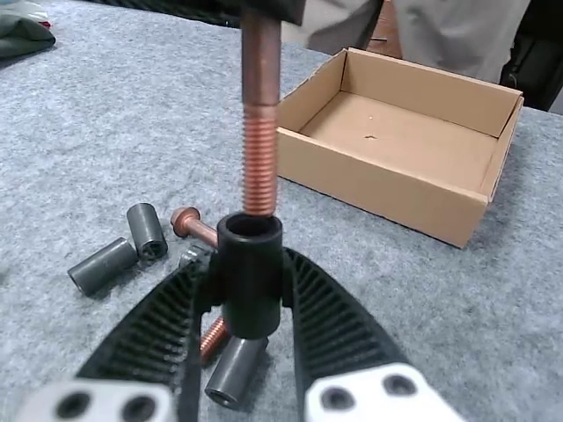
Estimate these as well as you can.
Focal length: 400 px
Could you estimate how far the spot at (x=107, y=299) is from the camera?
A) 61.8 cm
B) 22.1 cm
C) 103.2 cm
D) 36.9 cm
B
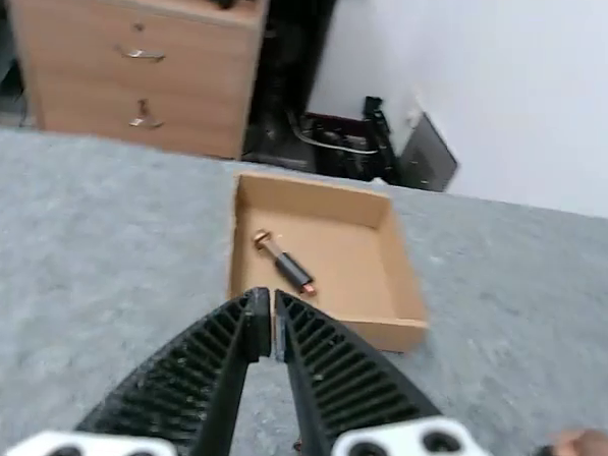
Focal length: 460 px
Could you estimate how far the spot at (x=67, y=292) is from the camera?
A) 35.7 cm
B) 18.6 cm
A
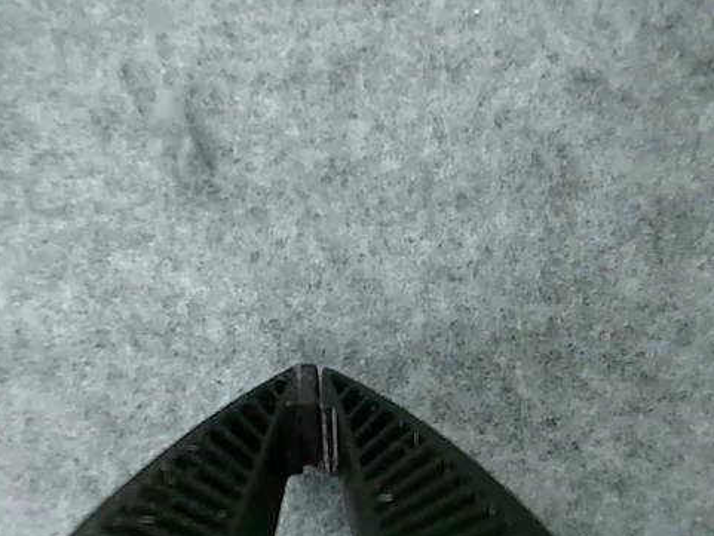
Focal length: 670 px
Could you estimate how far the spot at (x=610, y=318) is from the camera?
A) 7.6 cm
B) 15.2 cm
B
